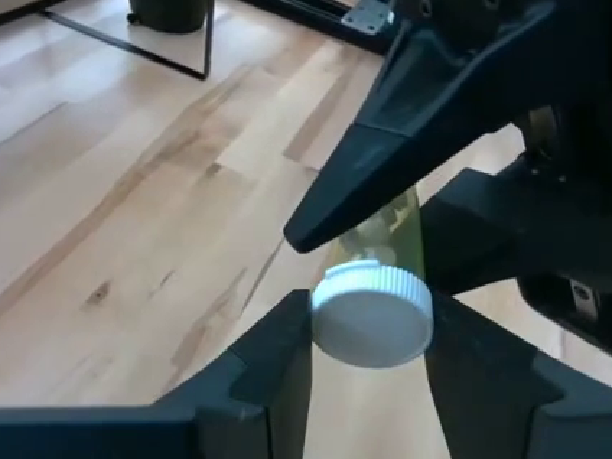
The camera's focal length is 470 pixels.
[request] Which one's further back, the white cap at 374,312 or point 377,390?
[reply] point 377,390
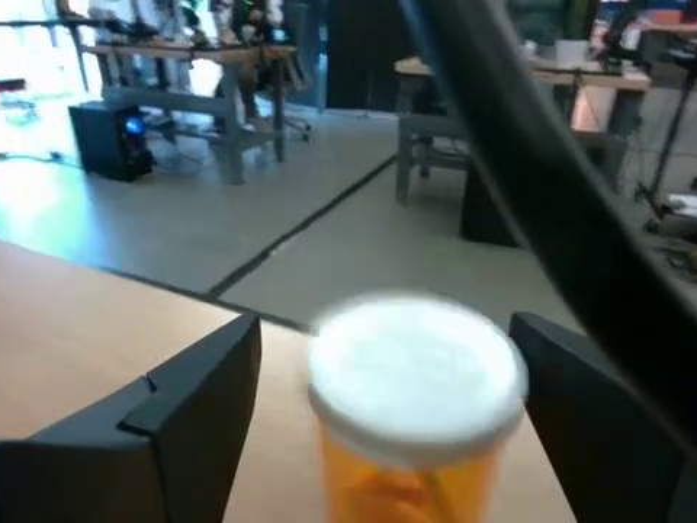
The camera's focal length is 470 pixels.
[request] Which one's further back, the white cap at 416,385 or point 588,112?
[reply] point 588,112
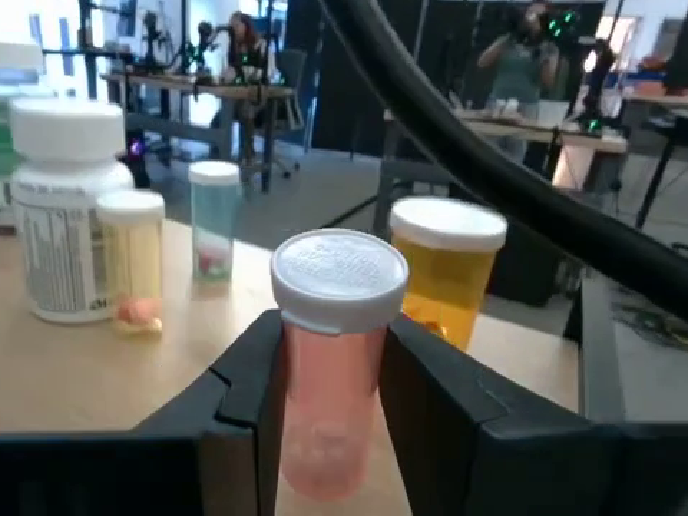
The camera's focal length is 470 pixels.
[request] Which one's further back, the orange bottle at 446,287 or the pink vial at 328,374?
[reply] the orange bottle
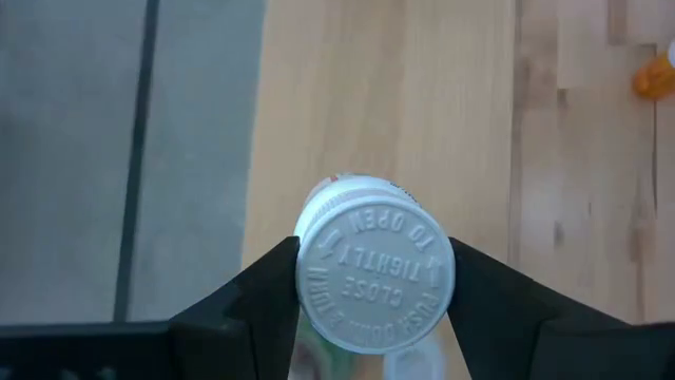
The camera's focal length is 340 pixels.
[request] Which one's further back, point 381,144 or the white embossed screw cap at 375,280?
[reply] point 381,144
